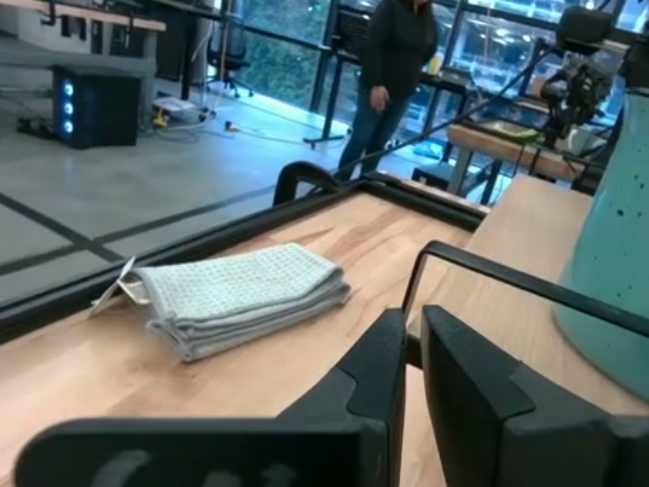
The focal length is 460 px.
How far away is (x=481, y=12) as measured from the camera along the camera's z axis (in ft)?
12.884

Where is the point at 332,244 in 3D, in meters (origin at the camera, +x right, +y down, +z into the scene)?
(0.012, 0.001, 0.590)

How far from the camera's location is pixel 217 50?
16.309ft

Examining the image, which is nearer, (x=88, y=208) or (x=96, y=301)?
(x=96, y=301)

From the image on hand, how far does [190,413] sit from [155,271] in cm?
13.4

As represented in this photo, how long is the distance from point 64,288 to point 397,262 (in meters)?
0.359

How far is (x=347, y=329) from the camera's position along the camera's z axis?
1.396ft

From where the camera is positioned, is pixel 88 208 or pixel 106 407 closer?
pixel 106 407

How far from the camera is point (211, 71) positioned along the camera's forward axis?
5108 mm

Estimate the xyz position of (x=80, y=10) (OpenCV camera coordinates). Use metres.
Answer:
(-1.526, -1.464, 3.042)

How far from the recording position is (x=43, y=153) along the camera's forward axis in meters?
3.075

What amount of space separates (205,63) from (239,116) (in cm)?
59.6

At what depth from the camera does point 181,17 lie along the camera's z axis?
3.913 meters

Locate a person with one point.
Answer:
[392, 57]

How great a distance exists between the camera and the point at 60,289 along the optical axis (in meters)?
0.374

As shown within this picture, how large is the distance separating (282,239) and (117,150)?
3201 millimetres

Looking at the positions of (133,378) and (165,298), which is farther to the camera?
(165,298)

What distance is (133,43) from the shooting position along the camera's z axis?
11.939ft
